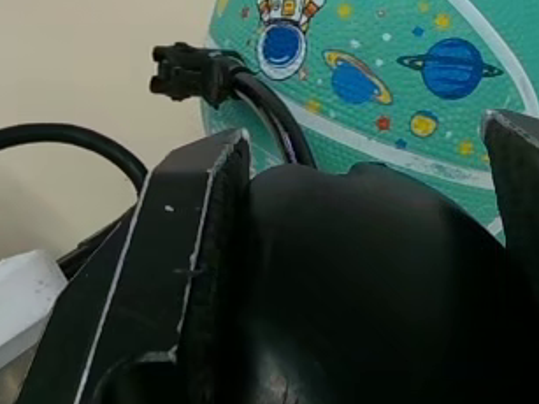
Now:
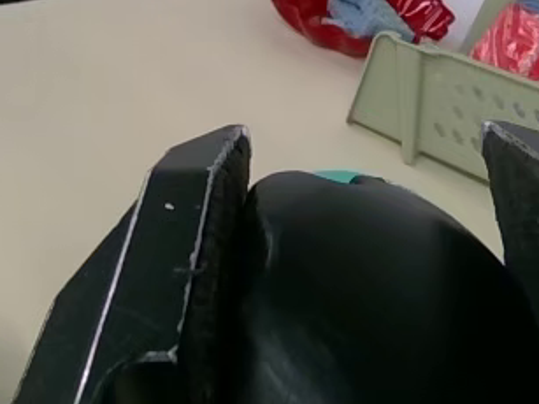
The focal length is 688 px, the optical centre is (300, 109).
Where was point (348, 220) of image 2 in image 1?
on the gripper
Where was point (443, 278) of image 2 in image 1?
on the gripper
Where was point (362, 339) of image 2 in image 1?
on the gripper
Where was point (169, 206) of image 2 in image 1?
on the gripper
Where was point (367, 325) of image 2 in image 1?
on the gripper
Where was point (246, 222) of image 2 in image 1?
on the gripper
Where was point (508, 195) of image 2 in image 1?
on the gripper
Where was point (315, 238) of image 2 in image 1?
on the gripper
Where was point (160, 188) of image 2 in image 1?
on the gripper
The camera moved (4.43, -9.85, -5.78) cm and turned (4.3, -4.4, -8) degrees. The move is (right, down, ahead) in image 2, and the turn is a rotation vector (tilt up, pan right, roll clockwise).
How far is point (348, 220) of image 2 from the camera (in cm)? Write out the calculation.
Same point in image 1: it moves with the camera, so can't triangulate
Estimated depth ≈ 8.1 cm
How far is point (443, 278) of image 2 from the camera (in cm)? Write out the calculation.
Same point in image 1: it moves with the camera, so can't triangulate
Estimated depth ≈ 7.7 cm
